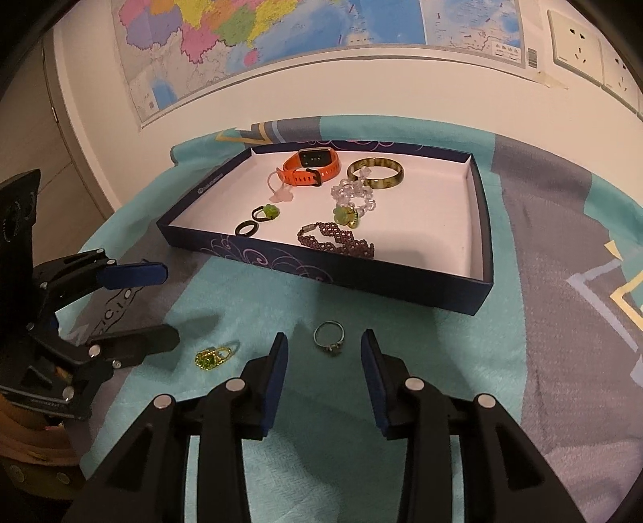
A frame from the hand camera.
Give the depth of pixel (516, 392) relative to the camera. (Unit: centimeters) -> 9.2 cm.
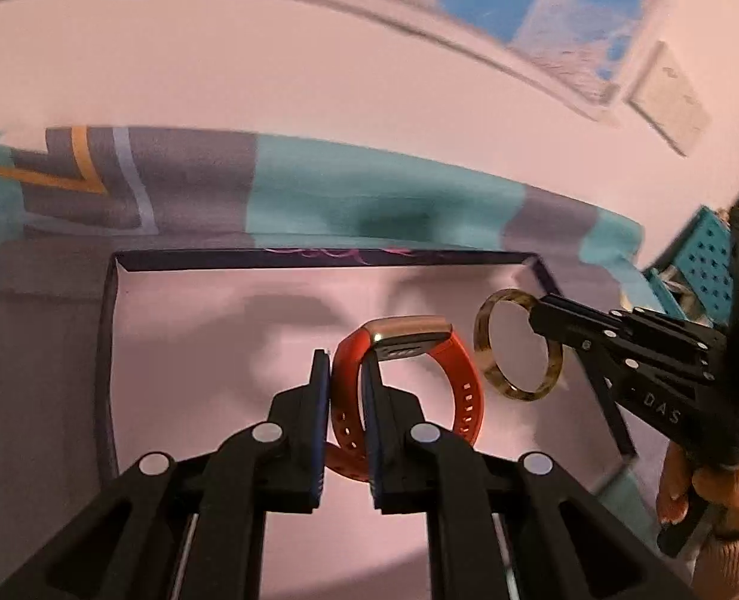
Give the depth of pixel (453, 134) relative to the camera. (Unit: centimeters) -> 26.5 cm.
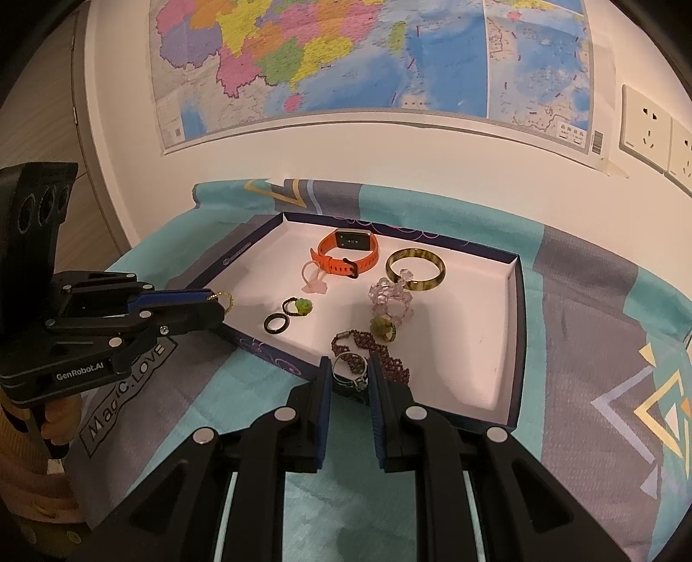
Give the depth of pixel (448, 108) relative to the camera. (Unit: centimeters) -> 23.9 cm.
